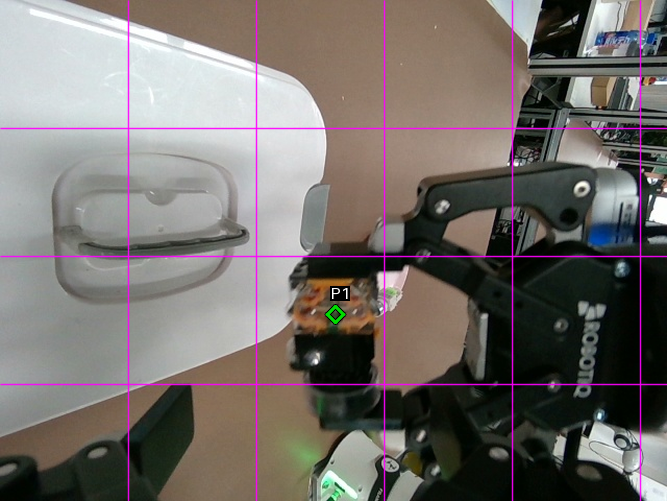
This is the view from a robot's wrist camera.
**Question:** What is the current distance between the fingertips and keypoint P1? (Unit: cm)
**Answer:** Around 3.9 cm.

